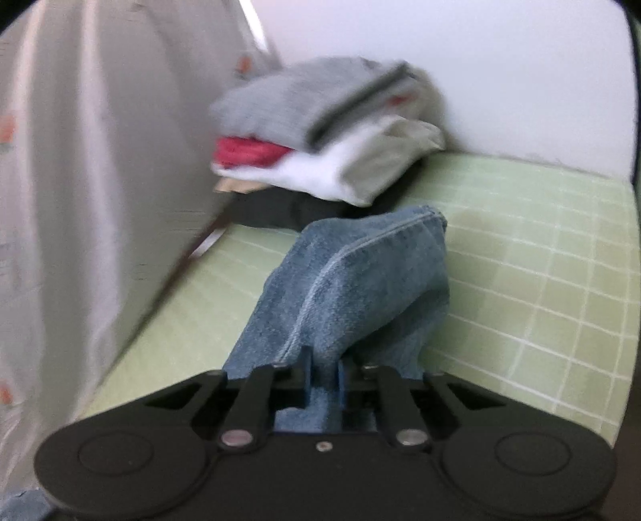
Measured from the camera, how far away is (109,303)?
43.6cm

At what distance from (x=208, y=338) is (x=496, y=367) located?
1.170 feet

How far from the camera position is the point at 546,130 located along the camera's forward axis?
0.927 ft

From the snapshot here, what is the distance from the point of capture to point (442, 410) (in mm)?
66

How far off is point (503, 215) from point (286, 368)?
0.311 meters

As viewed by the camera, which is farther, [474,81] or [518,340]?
[474,81]

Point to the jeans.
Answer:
(361,289)

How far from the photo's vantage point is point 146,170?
0.401 meters

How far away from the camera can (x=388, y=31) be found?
0.319 meters

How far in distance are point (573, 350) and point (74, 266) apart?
0.660m

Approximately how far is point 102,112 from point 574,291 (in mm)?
649

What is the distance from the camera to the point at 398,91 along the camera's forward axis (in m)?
0.313

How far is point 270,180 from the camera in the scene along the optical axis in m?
0.349

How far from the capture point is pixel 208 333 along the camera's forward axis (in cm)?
39.8

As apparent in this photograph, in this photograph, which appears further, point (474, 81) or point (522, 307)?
point (474, 81)

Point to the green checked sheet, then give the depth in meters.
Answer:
(541, 281), 0.226 meters

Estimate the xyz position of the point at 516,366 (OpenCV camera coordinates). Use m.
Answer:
(0.149, 0.072, 0.194)

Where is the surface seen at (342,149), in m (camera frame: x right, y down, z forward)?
(0.015, -0.124, 0.278)

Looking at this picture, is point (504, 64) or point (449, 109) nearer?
point (504, 64)
